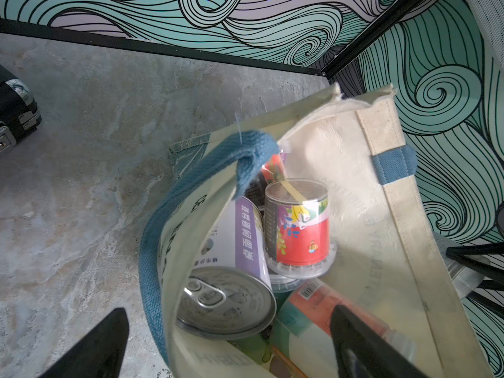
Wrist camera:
the red-labelled jar near (300, 229) offset from the fingertips along pointing direction: 8.5cm
the red-labelled jar near (300, 229) left/right of gripper: right
